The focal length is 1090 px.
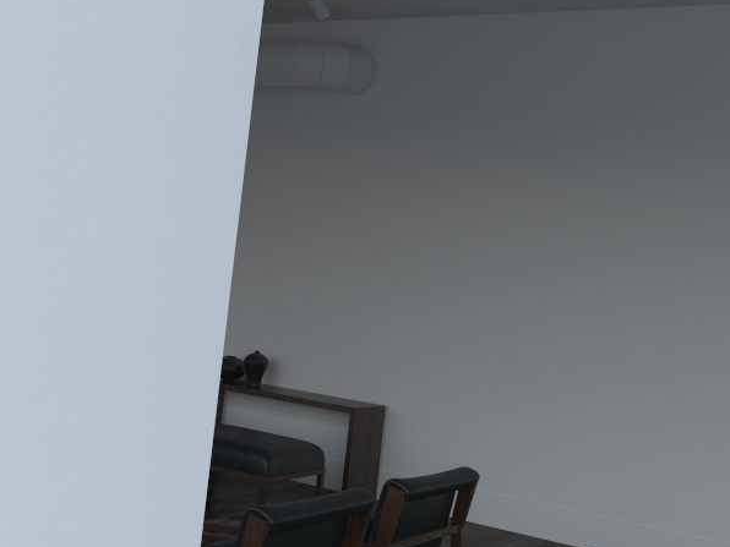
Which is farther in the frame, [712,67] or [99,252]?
[712,67]

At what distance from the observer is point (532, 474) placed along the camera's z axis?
262 inches

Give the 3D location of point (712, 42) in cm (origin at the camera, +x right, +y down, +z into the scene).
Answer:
(201, -134, 625)

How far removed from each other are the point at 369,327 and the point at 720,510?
247 cm

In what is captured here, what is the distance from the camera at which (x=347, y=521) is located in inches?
151

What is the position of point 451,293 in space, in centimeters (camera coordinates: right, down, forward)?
(55, 12, 701)

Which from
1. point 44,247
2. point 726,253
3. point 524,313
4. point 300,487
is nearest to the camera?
point 44,247

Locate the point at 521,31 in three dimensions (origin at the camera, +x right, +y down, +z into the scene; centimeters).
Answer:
(100, -155, 687)

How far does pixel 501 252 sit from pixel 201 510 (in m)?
5.95

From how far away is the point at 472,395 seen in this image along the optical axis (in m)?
6.90

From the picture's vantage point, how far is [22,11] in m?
0.77

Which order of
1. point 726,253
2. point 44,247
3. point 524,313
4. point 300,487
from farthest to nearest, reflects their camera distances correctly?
point 300,487
point 524,313
point 726,253
point 44,247

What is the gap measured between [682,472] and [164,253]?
5746mm

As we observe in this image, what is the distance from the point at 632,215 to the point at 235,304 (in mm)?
2971

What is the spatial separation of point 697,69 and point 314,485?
12.0 feet

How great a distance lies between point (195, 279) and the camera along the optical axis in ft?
3.14

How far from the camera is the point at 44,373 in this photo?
0.82m

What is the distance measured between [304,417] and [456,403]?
117 centimetres

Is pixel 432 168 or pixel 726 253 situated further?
pixel 432 168

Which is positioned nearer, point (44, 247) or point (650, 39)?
point (44, 247)

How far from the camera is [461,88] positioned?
23.2ft

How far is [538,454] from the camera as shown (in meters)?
6.65

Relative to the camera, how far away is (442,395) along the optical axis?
23.0 feet
